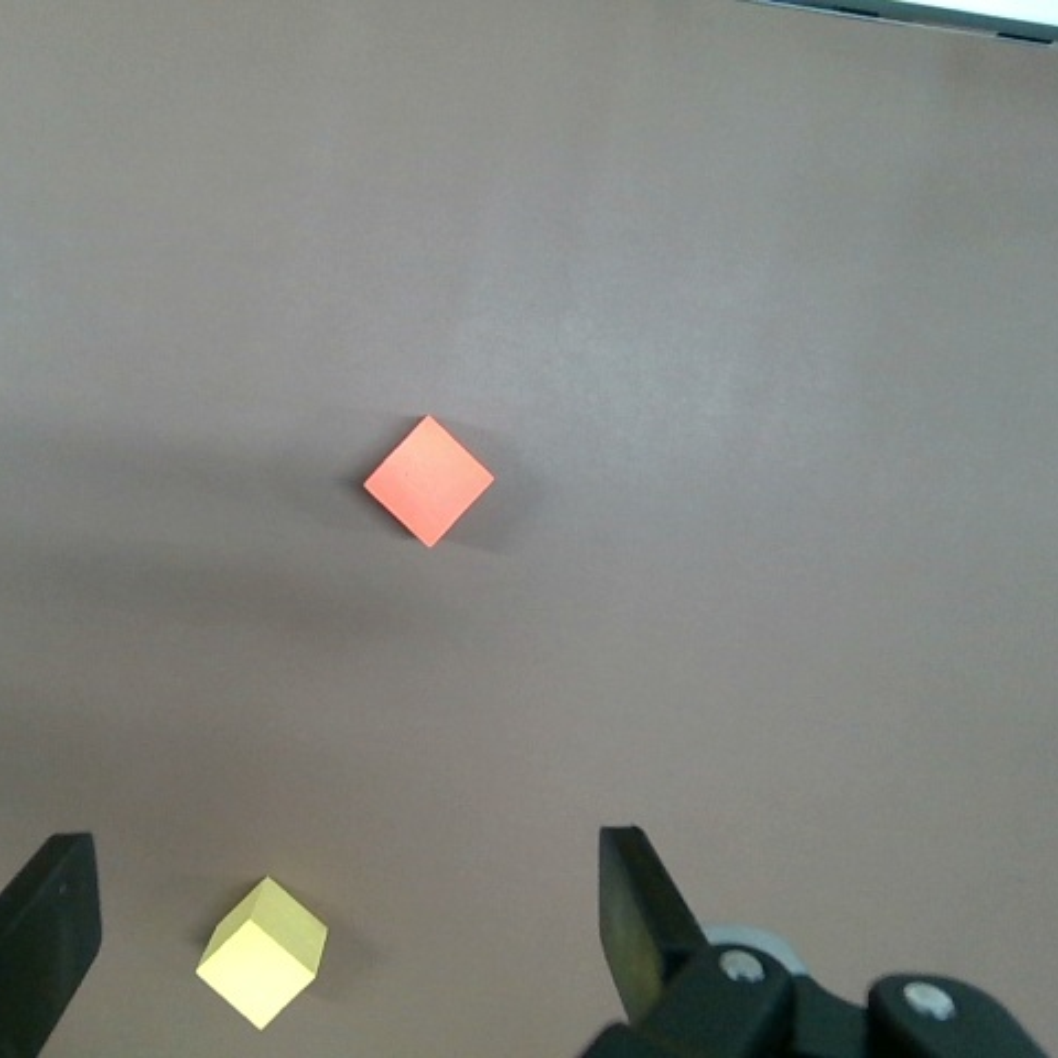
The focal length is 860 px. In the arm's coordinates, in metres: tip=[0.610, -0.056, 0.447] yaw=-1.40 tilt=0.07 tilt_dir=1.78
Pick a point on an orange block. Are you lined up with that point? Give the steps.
Orange block: pixel (428, 483)
Spot straight below the gripper: (429, 541)
Error right in the picture ≈ 0.003 m
Error up in the picture ≈ 0.045 m
Picture right, in the arm's axes = (cos(yaw), sin(yaw)) = (cos(-1.40), sin(-1.40)) = (0.170, -0.985)
Picture up, in the arm's axes = (-sin(yaw), cos(yaw)) = (0.985, 0.170)
Move = error right × picture right + error up × picture up = 0.003 × (0.170, -0.985) + 0.045 × (0.985, 0.170) = (0.045, 0.005) m
New position = tip + move = (0.610, -0.056) + (0.045, 0.005) = (0.655, -0.051) m
Length of the move = √(0.045² + 0.005²) = 0.045 m
Lined up (within 0.02 m)? 0.045 ≥ 0.02, so no
